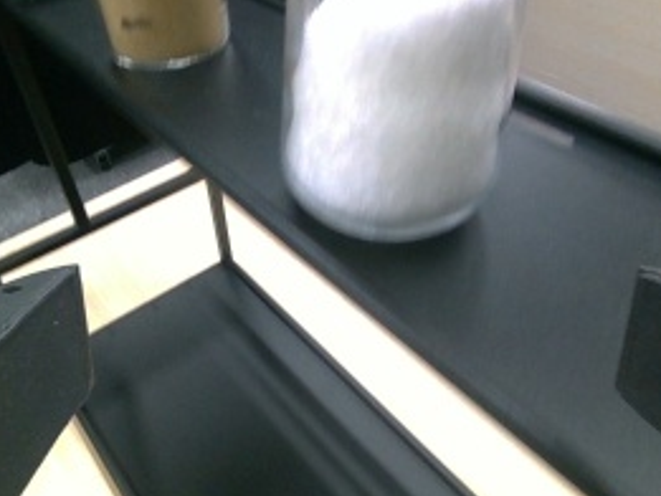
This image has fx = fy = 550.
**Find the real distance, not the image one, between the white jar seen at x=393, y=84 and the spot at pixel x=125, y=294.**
0.450 m

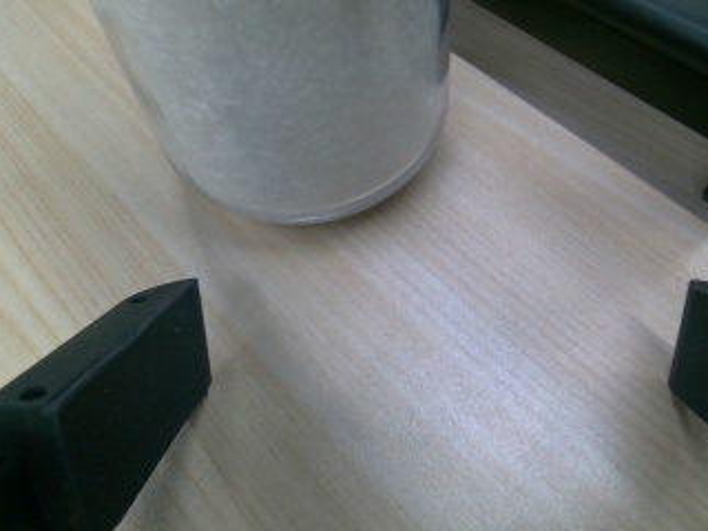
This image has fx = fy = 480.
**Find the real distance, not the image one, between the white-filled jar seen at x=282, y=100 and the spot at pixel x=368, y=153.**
0.030 m

